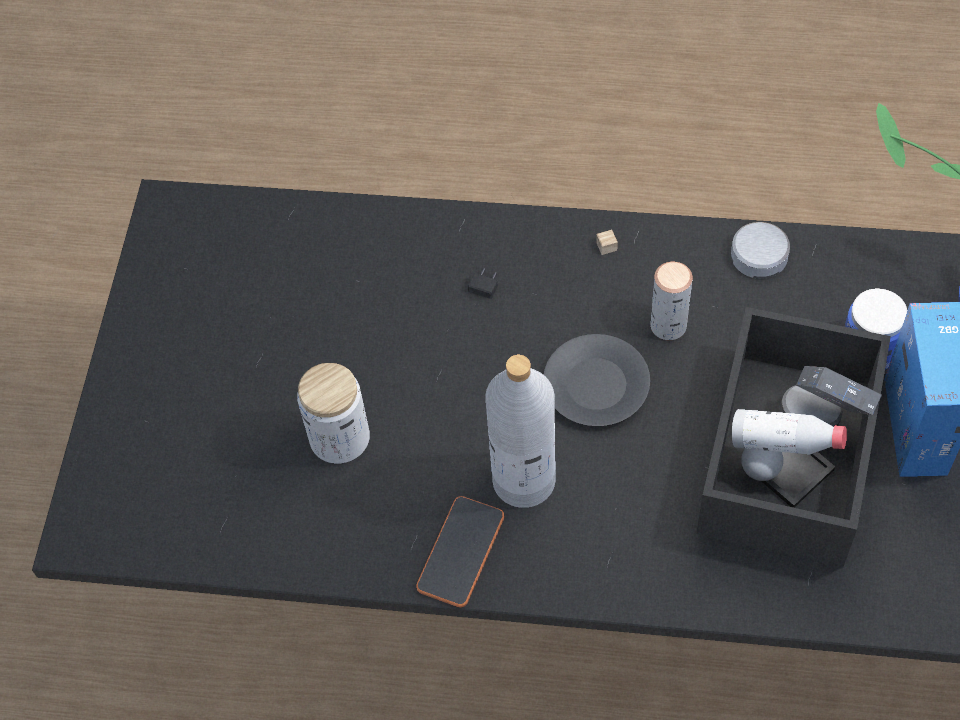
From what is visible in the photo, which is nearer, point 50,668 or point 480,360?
point 480,360

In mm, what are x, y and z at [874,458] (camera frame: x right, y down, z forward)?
(549, 137, 2236)

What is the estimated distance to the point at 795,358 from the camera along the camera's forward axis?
2.289 meters

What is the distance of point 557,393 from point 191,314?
0.568 m

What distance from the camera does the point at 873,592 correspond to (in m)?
2.134

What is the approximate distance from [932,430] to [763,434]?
0.717ft

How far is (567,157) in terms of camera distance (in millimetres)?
3327

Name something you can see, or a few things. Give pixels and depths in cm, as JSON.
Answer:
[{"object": "block", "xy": [606, 242], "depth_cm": 241.6}, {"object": "can", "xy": [671, 300], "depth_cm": 225.5}]

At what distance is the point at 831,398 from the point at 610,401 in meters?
0.318

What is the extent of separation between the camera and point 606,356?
2334 mm

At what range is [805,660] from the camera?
274.4cm

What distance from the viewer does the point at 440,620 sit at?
281.2cm

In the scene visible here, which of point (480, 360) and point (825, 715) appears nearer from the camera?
point (480, 360)

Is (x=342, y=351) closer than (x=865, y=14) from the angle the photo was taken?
Yes

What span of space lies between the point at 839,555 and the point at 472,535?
0.491m

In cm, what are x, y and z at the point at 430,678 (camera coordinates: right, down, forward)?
(-8.5, 54.7, 275.8)

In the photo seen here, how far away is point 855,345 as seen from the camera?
2.220 metres

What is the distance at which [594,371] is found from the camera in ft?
7.626
